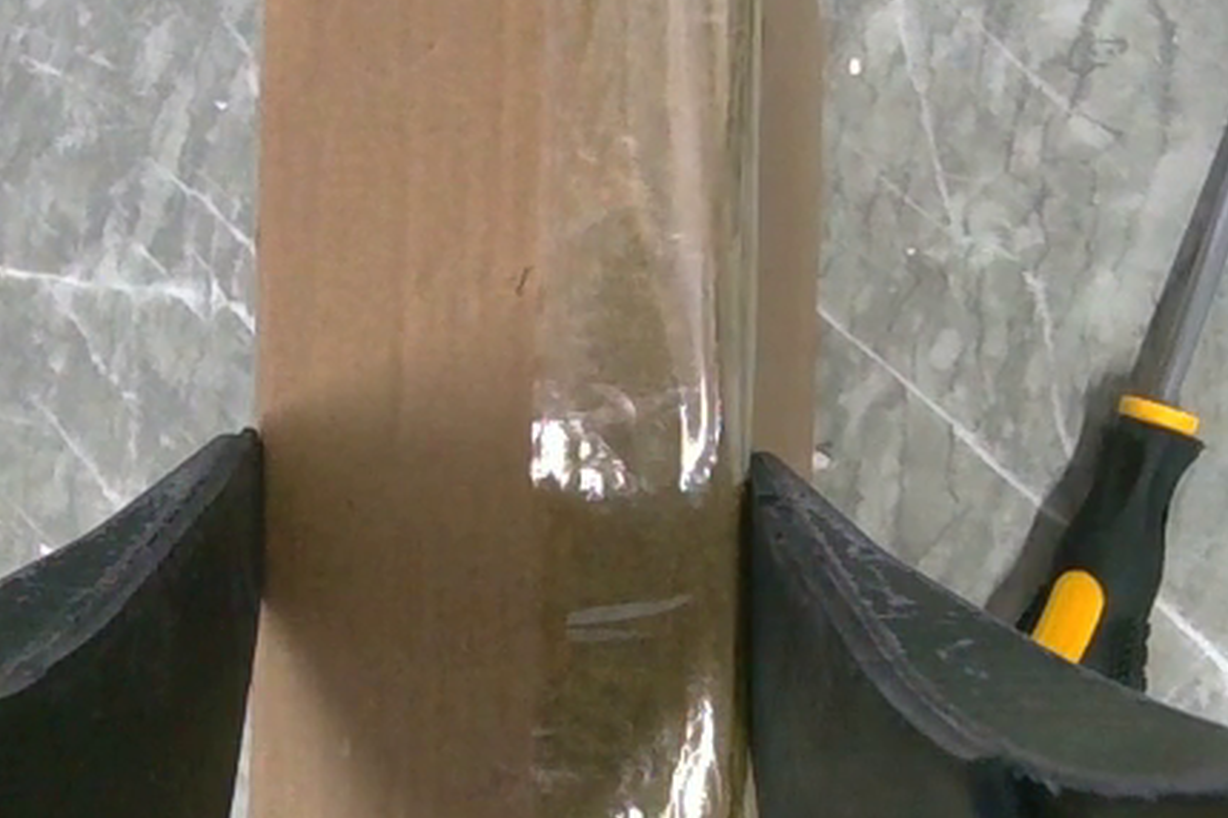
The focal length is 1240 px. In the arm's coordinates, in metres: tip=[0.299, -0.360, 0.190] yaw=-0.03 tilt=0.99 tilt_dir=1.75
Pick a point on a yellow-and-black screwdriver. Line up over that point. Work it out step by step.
Yellow-and-black screwdriver: at (1092, 613)
Going straight down, the gripper lands at: (510, 473)
Error right in the image ~ 0.080 m
Error up in the image ~ -0.034 m
Image right, in the arm's axes = (cos(yaw), sin(yaw)) = (cos(-0.03), sin(-0.03)) = (1.000, -0.030)
Image up, in the arm's axes = (-sin(yaw), cos(yaw)) = (0.030, 1.000)
Move = error right * image right + error up * image up = 0.080 * (1.000, -0.030) + (-0.034) * (0.030, 1.000) = (0.079, -0.036) m
Target = tip + move = (0.299, -0.360) + (0.079, -0.036) = (0.378, -0.396) m
Length of the move = sqrt(0.079**2 + (-0.036)**2) = 0.087 m
Already lined up (within 0.02 m)? 0.087 >= 0.02, so no
